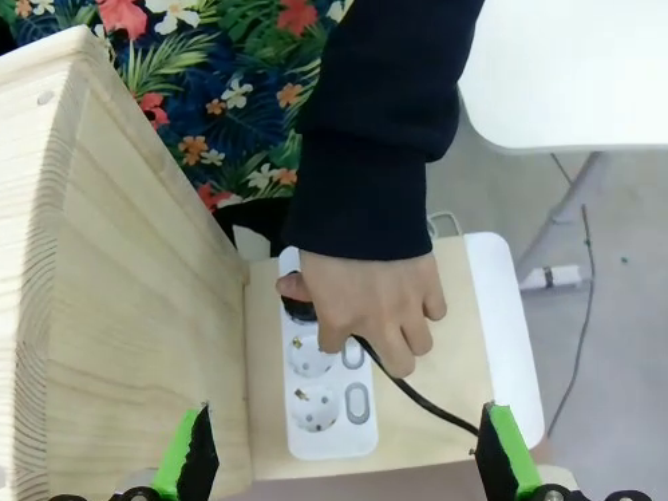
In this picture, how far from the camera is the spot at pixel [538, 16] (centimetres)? 64.0 centimetres
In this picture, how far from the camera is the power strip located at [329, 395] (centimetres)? 35.4 centimetres
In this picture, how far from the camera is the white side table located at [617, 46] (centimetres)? 61.1 centimetres
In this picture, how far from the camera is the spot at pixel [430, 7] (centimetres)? 26.3 centimetres
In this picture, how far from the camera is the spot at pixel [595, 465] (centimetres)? 114.3 centimetres
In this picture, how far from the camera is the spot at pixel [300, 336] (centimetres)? 37.8 centimetres
